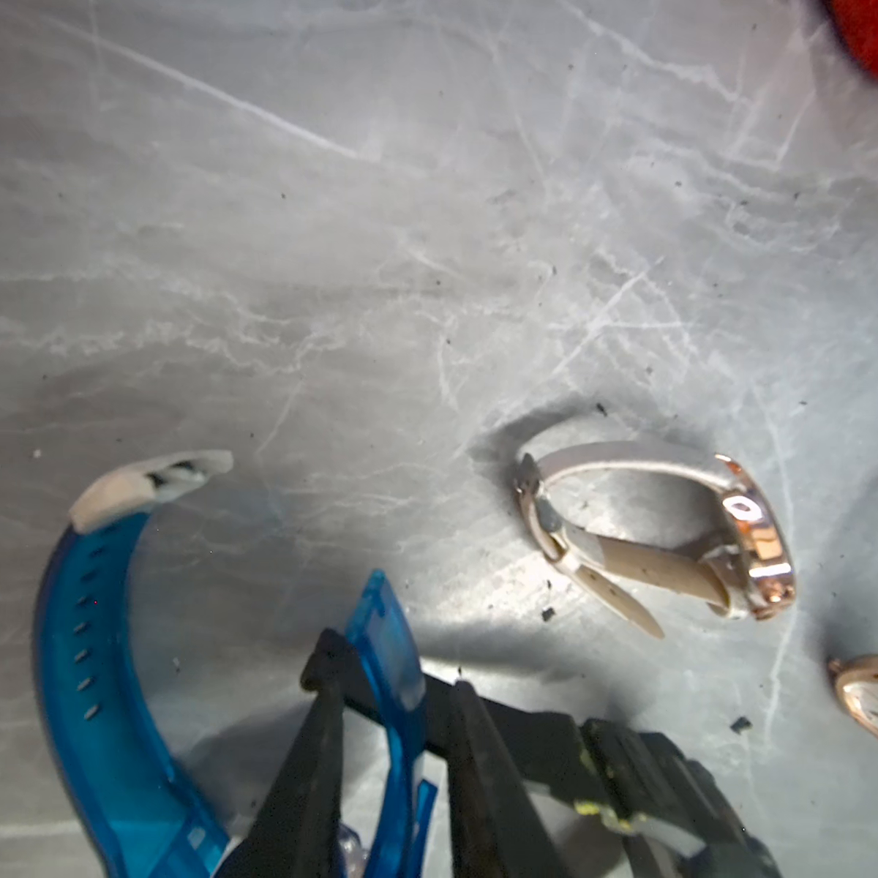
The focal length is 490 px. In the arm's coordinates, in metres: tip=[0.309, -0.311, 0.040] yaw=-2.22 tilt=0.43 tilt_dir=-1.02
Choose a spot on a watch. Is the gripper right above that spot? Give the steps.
Watch: pixel (685, 574)
Going straight down, the gripper lands at: (399, 704)
Error right in the image: about 0.074 m
Error up in the image: about 0.015 m
Image right, in the arm's axes = (cos(yaw), sin(yaw)) = (cos(-2.22), sin(-2.22)) = (-0.605, -0.797)
Image up, in the arm's axes = (-sin(yaw), cos(yaw)) = (0.797, -0.605)
Move = error right * image right + error up * image up = 0.074 * (-0.605, -0.797) + 0.015 * (0.797, -0.605) = (-0.033, -0.068) m
Target = tip + move = (0.309, -0.311) + (-0.033, -0.068) = (0.276, -0.379) m
Length of the move = sqrt((-0.033)^2 + (-0.068)^2) = 0.076 m
Lined up (within 0.02 m)? 0.076 >= 0.02, so no
